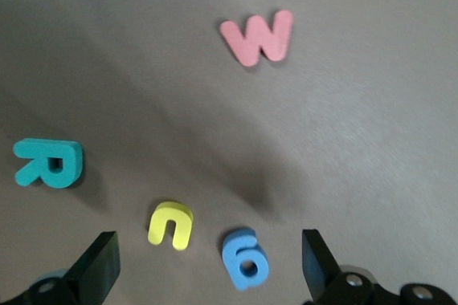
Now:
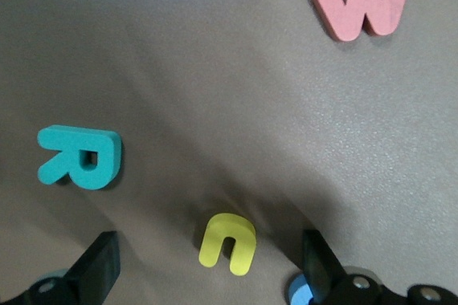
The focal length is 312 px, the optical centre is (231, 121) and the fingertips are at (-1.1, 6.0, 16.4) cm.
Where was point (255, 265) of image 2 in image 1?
[192, 239]
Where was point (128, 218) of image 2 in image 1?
[90, 211]
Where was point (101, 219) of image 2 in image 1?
[69, 212]
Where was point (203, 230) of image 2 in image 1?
[150, 216]
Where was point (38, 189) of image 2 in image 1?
[16, 191]
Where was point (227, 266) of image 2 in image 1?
[171, 243]
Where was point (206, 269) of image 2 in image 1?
[154, 246]
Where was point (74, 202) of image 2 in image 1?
[46, 200]
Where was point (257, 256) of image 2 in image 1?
[193, 232]
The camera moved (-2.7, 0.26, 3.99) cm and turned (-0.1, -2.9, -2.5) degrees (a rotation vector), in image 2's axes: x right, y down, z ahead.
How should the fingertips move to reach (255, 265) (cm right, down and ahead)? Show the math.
Match in image 1: (192, 239)
Lens distortion: small
Without the rotation = (192, 239) rotated by (0.1, 2.9, 2.5) degrees = (203, 236)
Parallax in x = 203 - 255 = -52 px
Pixels from centre = 203 - 231 = -28 px
Depth = (focal length × move right - pixels from centre × move ahead) / parallax = (312 × (-2.7) - (-28) × 3.99) / (-52) = (-842.4 - (-111.72)) / (-52) = -730.68 / (-52) = 14.1 cm
Right of the camera = (x - centre x) × depth / focal length = (255 - 231) × 14.1 / 312 = 1.1 cm
Down from the camera = (y - centre y) × depth / focal length = (265 - 121) × 14.1 / 312 = 6.5 cm
From the fingertips = (right, down, depth) - fingertips = (1.1, 6.5, 14.1) - (-1.1, 6.0, 16.4) = (2.2, 0.5, -2.3) cm
Between the fingers? maybe
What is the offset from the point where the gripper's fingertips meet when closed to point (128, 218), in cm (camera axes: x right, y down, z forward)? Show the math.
Match in image 1: (90, 211)
Lens distortion: small
Without the rotation = (90, 211) rotated by (0.1, 2.9, 2.5) degrees = (105, 203)
Parallax in x = 105 - 128 = -23 px
Pixels from centre = 105 - 231 = -126 px
Depth = (focal length × move right - pixels from centre × move ahead) / parallax = (312 × (-2.7) - (-126) × 3.99) / (-23) = (-842.4 - (-502.74)) / (-23) = -339.66 / (-23) = 14.8 cm
Right of the camera = (x - centre x) × depth / focal length = (128 - 231) × 14.8 / 312 = -4.9 cm
Down from the camera = (y - centre y) × depth / focal length = (218 - 121) × 14.8 / 312 = 4.6 cm
From the fingertips = (right, down, depth) - fingertips = (-4.9, 4.6, 14.8) - (-1.1, 6.0, 16.4) = (-3.8, -1.4, -1.6) cm
Between the fingers? maybe
